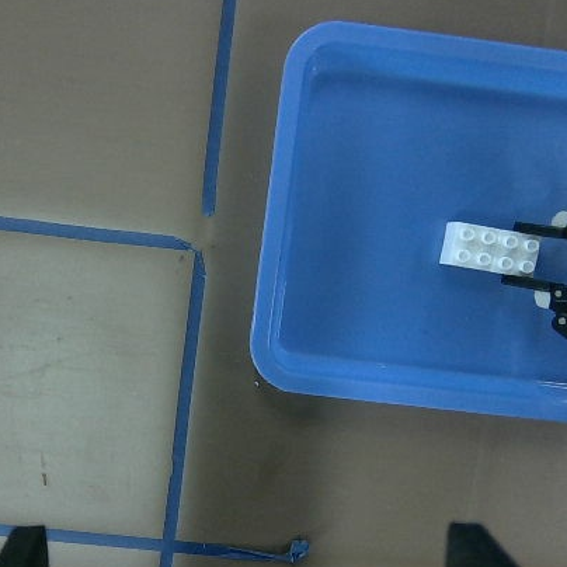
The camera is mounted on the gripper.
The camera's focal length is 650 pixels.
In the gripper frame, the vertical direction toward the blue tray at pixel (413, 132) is up.
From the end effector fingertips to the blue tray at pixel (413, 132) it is 16in.
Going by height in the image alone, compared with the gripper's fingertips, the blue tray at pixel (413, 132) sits higher.
